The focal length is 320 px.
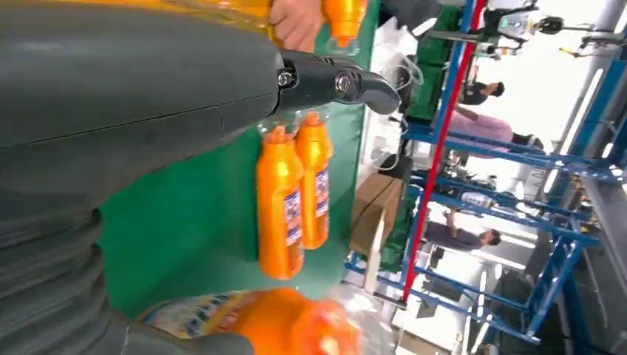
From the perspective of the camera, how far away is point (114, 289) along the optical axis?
33.6cm

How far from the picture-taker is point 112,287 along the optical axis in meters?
0.333

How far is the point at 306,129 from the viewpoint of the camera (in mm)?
555

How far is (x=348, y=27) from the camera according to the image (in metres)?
0.550

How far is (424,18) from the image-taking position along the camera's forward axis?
80.9 centimetres

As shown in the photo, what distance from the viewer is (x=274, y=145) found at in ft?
1.559
